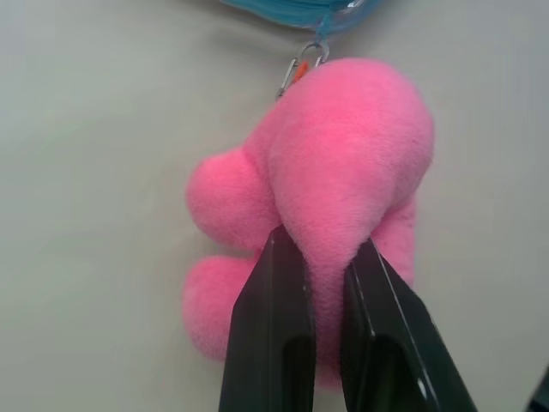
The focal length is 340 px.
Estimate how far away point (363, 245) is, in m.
0.070
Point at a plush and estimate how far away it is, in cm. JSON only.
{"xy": [332, 166], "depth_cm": 7.2}
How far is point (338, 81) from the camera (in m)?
0.084
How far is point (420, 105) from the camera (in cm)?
8.5
